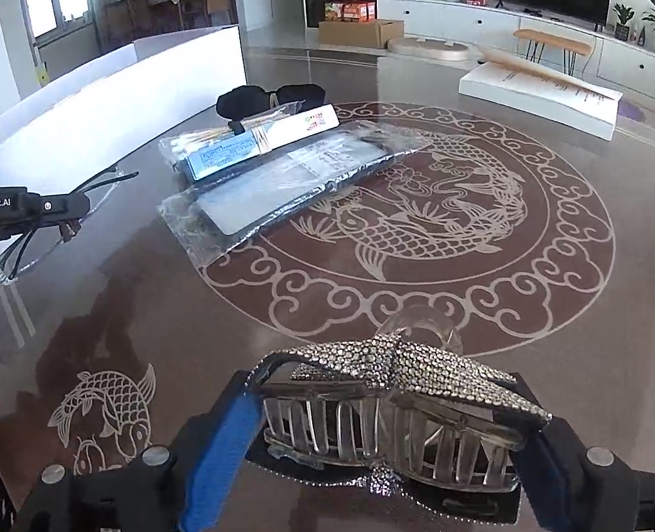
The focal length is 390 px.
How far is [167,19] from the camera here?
11.703 ft

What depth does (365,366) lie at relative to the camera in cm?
9.8

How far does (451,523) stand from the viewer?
0.417ft

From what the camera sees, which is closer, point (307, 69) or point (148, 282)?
point (148, 282)

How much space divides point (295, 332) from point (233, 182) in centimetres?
15.5

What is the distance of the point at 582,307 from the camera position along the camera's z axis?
19.5 cm

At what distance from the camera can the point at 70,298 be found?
249 mm

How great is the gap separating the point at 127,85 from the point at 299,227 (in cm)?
30.2

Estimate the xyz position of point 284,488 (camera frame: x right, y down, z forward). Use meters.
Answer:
(-0.021, 0.096, 0.148)

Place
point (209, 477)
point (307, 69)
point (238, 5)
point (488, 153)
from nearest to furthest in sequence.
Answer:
point (209, 477)
point (488, 153)
point (307, 69)
point (238, 5)

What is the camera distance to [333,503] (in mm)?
141

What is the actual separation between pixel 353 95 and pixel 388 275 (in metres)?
0.323

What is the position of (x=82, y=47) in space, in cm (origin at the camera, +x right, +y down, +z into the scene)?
(-344.4, -295.6, 387.6)

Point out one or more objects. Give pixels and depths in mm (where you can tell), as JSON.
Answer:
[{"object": "flat white box", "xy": [544, 94], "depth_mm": 390}, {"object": "glasses", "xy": [108, 185]}]

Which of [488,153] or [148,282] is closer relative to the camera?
[148,282]

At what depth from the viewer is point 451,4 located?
2.296 m

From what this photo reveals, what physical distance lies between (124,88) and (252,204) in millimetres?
262

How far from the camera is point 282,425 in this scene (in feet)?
0.336
